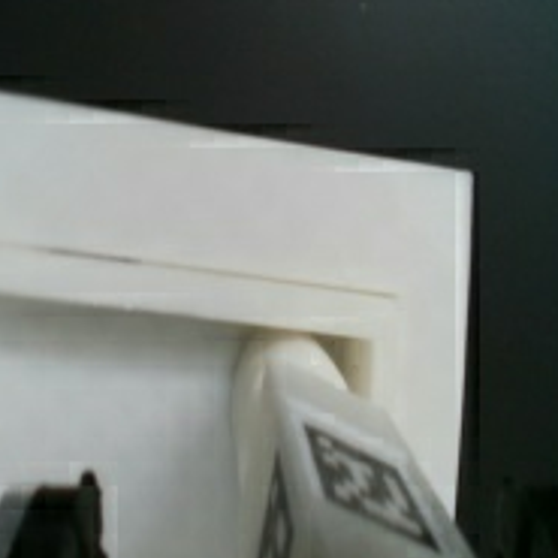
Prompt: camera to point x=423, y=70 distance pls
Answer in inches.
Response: The distance from the camera to point x=423, y=70 is 6.1 in.

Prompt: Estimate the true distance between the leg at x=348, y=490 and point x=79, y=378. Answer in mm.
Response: The distance of the leg at x=348, y=490 from point x=79, y=378 is about 100 mm.

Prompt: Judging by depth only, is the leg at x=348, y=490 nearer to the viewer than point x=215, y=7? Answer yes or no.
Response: Yes.

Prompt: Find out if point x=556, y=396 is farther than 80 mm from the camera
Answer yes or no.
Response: Yes.

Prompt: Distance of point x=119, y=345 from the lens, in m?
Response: Relative to the camera, point x=119, y=345 sits at a depth of 0.142 m.

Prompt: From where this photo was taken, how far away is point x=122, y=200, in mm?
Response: Along the camera's viewing axis, point x=122, y=200 is 115 mm out.

